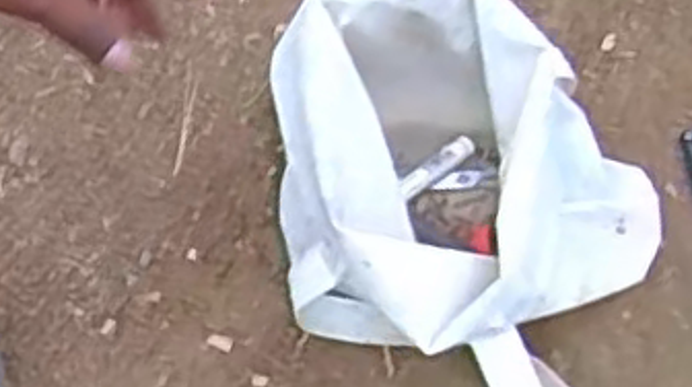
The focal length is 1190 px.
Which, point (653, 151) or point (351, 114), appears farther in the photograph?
point (653, 151)

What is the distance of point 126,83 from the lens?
87.7cm

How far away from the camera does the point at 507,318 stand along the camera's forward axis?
2.318ft

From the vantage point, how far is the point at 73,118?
0.868m

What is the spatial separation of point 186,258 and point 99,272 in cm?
6.2

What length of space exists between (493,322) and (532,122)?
5.57 inches

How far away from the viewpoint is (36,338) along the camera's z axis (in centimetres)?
81.7

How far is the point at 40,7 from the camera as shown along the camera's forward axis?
1.593 ft

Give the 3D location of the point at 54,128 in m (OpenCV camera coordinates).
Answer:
(-0.215, -0.048, 0.863)

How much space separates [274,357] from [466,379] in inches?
5.11

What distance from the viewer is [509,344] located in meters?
0.750

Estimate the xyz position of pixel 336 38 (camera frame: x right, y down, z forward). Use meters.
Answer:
(-0.006, -0.099, 0.754)

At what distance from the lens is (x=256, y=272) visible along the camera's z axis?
2.759 feet

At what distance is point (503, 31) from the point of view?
2.473ft

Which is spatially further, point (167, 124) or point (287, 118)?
point (167, 124)

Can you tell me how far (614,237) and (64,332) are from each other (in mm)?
380

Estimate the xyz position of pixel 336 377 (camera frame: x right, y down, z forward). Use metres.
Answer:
(-0.007, 0.124, 0.808)

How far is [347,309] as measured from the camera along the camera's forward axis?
80.7 centimetres

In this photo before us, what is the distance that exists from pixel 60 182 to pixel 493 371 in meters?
0.336

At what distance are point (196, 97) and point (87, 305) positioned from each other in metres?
0.176
